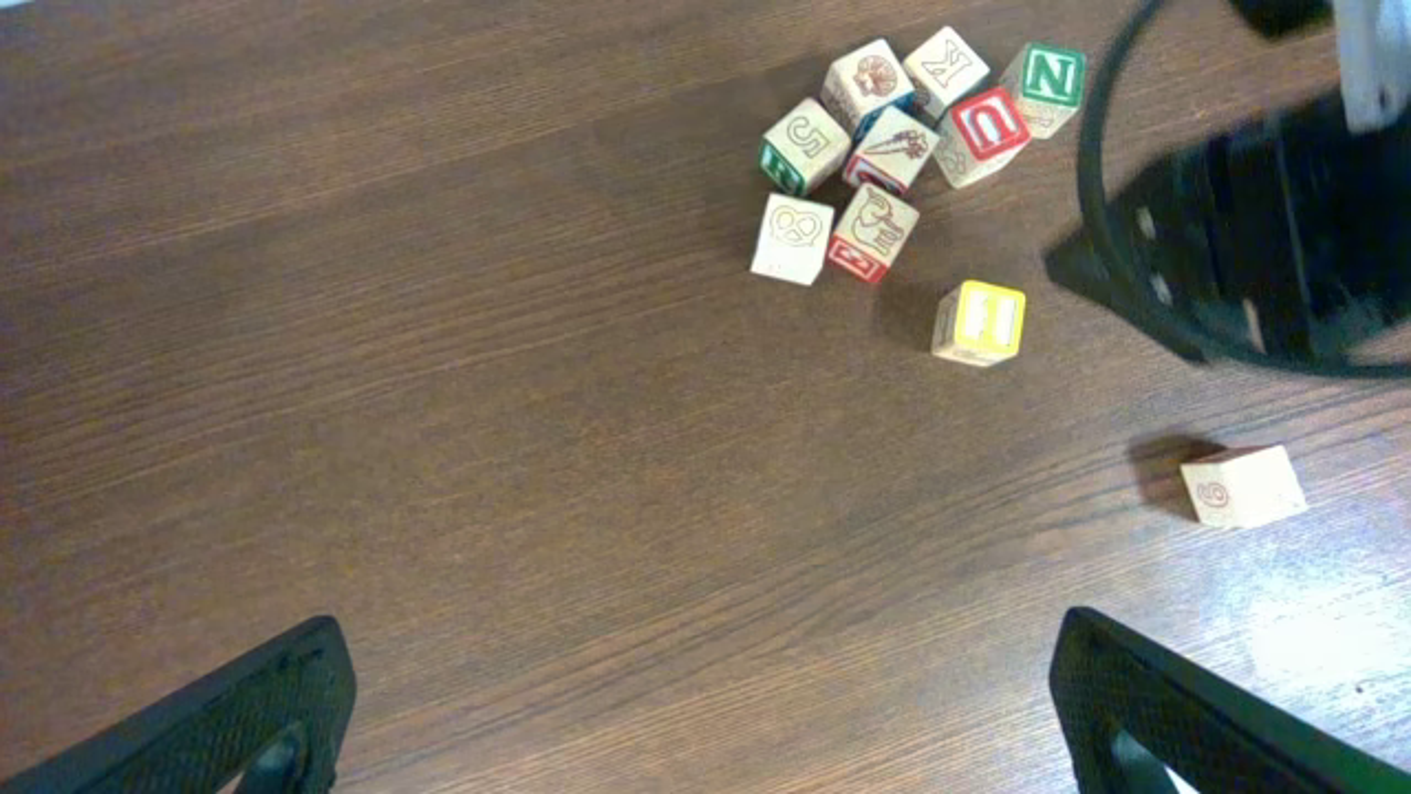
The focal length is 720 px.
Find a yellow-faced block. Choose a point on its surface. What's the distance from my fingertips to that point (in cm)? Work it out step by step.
Where the fingertips would meet: pixel (700, 652), depth: about 9.5 cm
Yellow-faced block: pixel (982, 309), depth: about 32.2 cm
Ahead = object depth - fingertip depth = 32.2 - 9.5 = 22.7 cm
Right of the fingertips: about 12.4 cm
Down from the fingertips: about -7.4 cm
Total distance = sqrt(ahead^2 + right^2 + down^2) = sqrt(22.7^2 + 12.4^2 + (-7.4)^2) = 26.9 cm
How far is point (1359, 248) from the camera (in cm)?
18.7
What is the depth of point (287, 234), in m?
0.348
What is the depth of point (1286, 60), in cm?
38.2
